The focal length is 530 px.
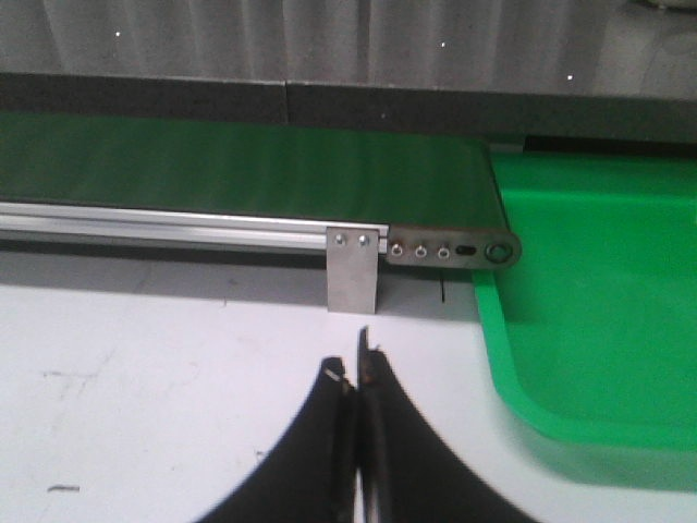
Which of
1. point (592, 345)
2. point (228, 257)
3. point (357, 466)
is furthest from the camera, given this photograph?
point (228, 257)

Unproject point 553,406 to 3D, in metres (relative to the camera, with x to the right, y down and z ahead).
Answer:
(0.118, 0.089, 0.306)

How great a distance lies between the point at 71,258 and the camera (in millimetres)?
422

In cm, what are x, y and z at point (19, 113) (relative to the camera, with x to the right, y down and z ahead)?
(-28.4, -11.7, 47.1)

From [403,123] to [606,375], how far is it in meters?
0.280

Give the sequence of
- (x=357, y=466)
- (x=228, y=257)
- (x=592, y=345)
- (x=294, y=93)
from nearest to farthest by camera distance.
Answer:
1. (x=357, y=466)
2. (x=592, y=345)
3. (x=228, y=257)
4. (x=294, y=93)

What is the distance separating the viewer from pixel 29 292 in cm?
38.7

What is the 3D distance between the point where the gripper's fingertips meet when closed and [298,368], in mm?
219

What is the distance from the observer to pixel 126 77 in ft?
1.639

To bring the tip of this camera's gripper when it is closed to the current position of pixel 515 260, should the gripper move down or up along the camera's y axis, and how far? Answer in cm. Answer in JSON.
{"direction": "up", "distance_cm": 2.5}

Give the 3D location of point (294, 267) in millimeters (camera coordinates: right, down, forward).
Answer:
(-39, 14, 413)

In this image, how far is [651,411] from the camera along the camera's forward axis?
30.3 cm

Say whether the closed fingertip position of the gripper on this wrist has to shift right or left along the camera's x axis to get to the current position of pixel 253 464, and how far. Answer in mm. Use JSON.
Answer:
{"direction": "left", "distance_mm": 50}

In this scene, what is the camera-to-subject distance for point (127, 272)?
0.406 meters

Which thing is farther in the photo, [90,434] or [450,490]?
[90,434]

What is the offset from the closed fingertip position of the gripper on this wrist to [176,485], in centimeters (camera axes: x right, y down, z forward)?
(-8.5, 8.4, 14.9)

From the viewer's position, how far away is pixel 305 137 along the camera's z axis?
443 millimetres

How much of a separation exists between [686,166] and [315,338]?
1.280ft

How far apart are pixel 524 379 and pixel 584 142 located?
275 millimetres

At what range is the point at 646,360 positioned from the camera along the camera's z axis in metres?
0.334

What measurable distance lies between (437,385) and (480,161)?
180mm

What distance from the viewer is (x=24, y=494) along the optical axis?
0.261 meters

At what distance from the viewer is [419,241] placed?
331mm

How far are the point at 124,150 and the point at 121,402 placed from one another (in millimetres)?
200

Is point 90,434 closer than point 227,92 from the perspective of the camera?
Yes

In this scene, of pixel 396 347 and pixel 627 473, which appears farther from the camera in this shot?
pixel 396 347

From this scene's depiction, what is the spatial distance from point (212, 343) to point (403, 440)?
28.6cm
